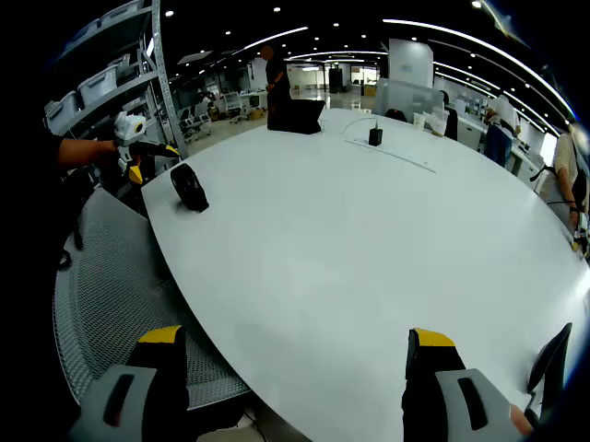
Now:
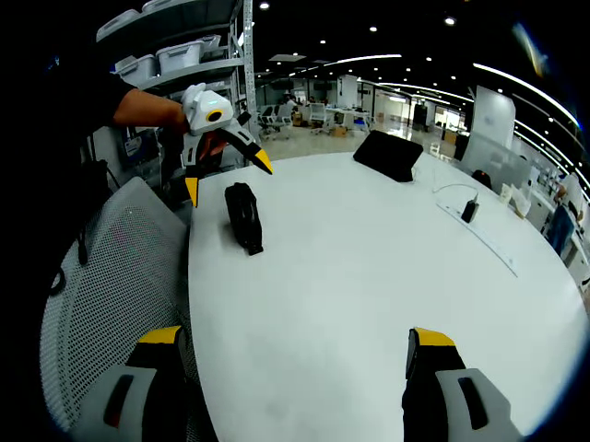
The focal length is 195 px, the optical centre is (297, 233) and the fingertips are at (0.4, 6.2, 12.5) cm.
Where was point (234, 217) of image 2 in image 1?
[181, 188]
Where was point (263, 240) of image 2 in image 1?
[207, 199]
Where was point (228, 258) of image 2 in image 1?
[183, 219]
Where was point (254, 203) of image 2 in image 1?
[194, 175]
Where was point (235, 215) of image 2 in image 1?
[181, 185]
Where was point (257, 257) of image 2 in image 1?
[205, 210]
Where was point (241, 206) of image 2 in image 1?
[184, 177]
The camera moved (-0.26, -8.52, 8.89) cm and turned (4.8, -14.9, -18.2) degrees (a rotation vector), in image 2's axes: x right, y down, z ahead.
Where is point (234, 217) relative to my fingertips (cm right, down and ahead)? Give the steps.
In image 1: (181, 188)
Lens distortion: too large to triangulate
Estimated depth: about 30.1 cm
Right of the camera: about -10.0 cm
Down from the camera: about -2.5 cm
From the fingertips = (right, down, depth) - fingertips = (-10.0, -2.5, 30.1) - (0.4, 6.2, 12.5) = (-10.4, -8.7, 17.6) cm
Between the fingers? no
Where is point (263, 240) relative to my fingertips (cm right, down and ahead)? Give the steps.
In image 1: (207, 199)
Lens distortion: too large to triangulate
Estimated depth: about 31.9 cm
Right of the camera = (x - centre x) * depth / focal length = (263 - 297) * 31.9 / 195 = -5.6 cm
Down from the camera = (y - centre y) * depth / focal length = (240 - 233) * 31.9 / 195 = 1.1 cm
From the fingertips = (right, down, depth) - fingertips = (-5.6, 1.1, 31.9) - (0.4, 6.2, 12.5) = (-6.0, -5.1, 19.4) cm
Between the fingers? no
